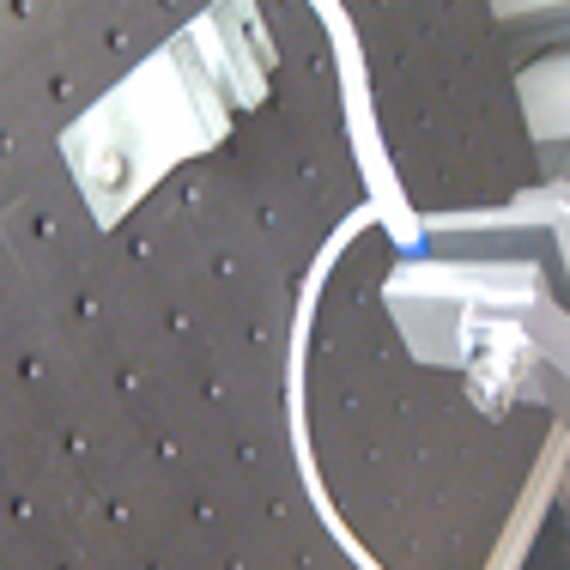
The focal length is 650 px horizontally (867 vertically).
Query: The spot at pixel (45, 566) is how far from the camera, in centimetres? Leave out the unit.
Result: 20.2
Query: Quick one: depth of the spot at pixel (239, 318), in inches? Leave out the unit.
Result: 9.7
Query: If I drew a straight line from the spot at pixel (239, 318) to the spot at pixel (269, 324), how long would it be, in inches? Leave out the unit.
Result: 0.6
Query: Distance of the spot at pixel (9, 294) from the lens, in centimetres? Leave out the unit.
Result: 19.4
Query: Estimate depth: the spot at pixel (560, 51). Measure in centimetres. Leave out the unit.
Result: 102.9
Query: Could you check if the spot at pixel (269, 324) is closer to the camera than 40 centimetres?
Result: yes
